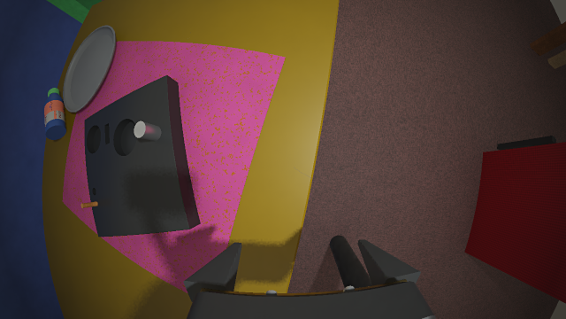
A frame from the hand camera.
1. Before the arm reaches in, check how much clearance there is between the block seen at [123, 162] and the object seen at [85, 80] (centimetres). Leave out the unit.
4
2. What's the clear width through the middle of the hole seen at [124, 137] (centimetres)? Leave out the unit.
5
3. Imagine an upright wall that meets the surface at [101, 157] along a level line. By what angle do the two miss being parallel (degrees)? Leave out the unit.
90
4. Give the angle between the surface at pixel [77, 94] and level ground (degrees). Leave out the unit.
0
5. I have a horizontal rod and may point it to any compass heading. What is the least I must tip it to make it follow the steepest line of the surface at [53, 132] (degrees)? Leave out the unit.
89
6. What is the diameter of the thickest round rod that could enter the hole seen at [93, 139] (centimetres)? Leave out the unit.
4
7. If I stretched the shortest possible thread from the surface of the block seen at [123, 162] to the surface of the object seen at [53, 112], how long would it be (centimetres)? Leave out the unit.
10
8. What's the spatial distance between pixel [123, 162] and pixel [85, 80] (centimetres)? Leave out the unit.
23
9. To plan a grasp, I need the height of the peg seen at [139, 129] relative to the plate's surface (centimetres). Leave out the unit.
3
